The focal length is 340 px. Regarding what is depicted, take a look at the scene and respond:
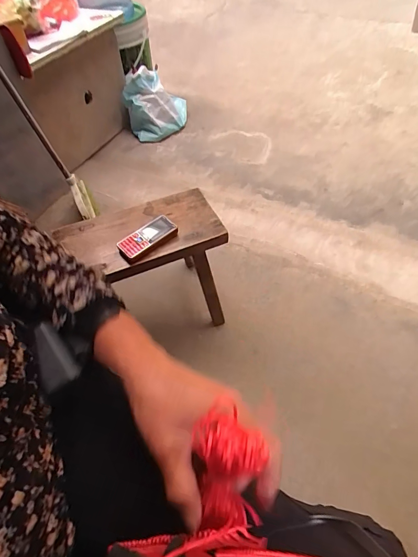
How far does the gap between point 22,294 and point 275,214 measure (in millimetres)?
1043

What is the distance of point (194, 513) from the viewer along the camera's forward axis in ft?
0.800

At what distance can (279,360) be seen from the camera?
0.885 m

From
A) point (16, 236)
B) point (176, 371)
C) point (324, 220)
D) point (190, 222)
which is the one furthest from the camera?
point (324, 220)

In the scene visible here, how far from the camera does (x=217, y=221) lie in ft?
2.516

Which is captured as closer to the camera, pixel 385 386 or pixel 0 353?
pixel 0 353

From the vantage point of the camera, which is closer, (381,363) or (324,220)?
(381,363)

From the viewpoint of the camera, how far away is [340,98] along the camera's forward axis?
174.2cm

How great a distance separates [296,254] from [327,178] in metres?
0.462

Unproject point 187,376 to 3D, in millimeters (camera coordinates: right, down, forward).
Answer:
(-18, 81, 284)

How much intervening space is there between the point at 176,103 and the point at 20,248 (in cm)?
157.5

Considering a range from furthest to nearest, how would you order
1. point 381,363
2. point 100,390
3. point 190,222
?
1. point 381,363
2. point 190,222
3. point 100,390

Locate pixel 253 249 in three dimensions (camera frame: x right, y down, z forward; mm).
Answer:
(146, -94, 1135)

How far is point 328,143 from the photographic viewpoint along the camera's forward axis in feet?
5.108

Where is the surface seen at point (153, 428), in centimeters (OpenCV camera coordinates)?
(-4.2, 11.3, 25.8)

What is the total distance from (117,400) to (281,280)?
74.9cm

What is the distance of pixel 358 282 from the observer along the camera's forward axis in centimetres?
103.7

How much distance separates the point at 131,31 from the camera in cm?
152.1

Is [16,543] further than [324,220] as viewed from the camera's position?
No

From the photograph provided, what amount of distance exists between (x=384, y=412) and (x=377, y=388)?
0.057 meters

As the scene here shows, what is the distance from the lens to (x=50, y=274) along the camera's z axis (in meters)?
0.329

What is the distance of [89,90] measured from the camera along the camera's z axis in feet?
4.697

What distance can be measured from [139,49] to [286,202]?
102.9 centimetres
